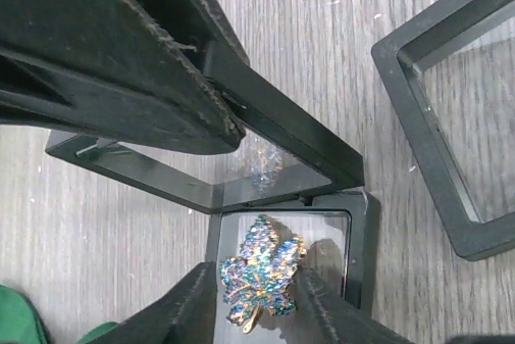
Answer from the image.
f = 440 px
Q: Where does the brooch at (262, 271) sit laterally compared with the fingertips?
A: 3 millimetres right, more or less.
